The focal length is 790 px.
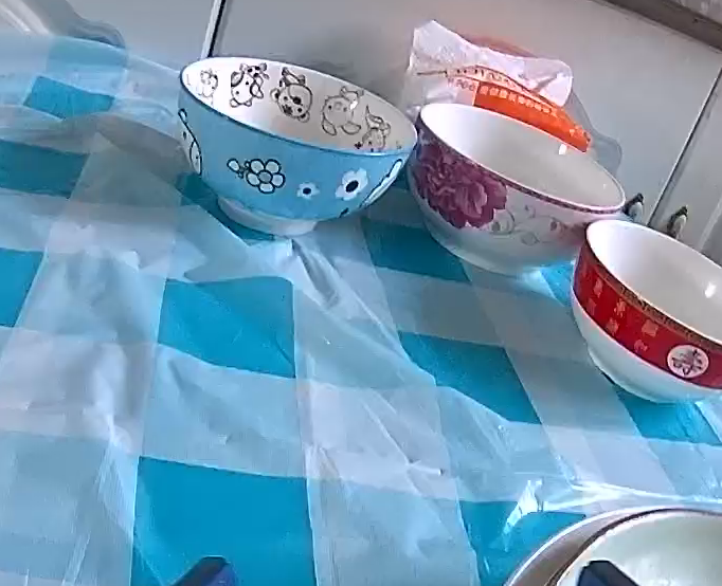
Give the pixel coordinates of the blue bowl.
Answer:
(298, 144)

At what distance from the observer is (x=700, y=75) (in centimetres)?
58.5

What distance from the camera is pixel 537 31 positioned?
53.9cm

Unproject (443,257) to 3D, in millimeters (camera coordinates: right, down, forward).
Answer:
(43, -19, 413)

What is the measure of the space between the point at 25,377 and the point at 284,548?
4.24 inches

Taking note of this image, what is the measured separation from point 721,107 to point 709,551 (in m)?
0.51

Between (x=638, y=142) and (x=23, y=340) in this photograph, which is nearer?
(x=23, y=340)

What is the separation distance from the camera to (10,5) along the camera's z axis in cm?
48.1

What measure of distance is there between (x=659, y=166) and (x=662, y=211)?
4.7 cm

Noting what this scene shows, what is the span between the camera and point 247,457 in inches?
10.05

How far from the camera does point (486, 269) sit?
0.42m

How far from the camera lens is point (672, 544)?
0.649ft

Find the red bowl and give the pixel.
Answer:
[673,313]

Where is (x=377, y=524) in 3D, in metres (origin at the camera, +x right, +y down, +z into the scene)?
(0.005, 0.075, 0.248)

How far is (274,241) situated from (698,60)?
0.41m

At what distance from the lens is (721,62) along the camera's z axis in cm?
58.0

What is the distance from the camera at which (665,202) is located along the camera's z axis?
65.1 cm
